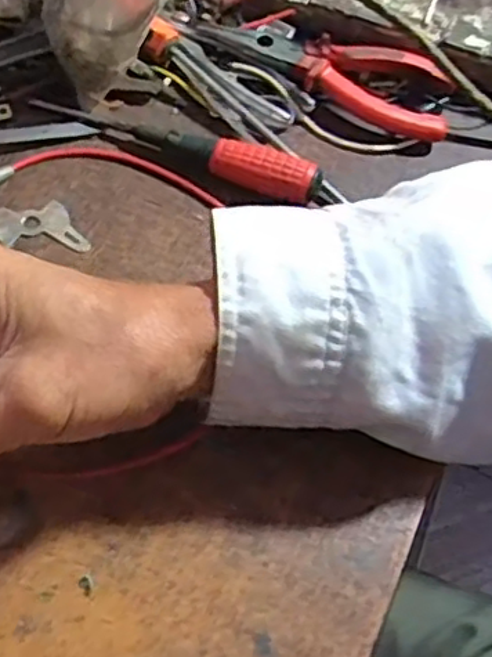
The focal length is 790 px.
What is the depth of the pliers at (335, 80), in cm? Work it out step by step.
Edges: (205, 25), (446, 83)
Real size across the view: about 14.3 cm
Apparent size = sqrt((446 - 205)^2 + (83 - 25)^2) = 248 px
Distance from the camera = focal length * real size / apparent size = 790 * 14.3 / 248 = 45.6 cm
